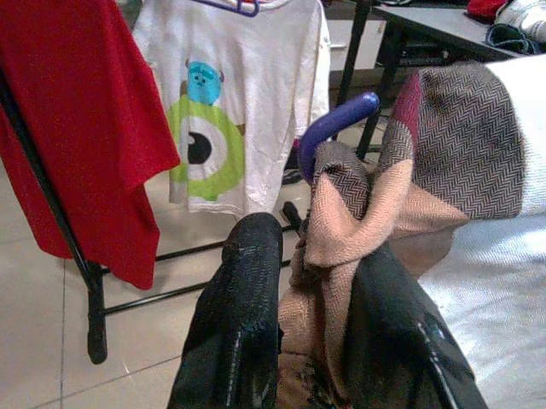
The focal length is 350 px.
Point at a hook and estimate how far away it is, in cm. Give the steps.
Location: (361, 106)
Edge pixels: (299, 167), (365, 93)
Span in pixels = √((365 - 299)² + (167 - 93)²) = 99 px
Real span ≈ 2.6 cm
Distance = focal length × real span / span in pixels = 350 × 2.6 / 99 = 9.2 cm
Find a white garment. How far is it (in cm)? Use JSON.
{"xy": [262, 66], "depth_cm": 63.2}
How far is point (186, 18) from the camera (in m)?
0.61
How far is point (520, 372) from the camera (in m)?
0.12
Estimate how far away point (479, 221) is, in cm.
8.9
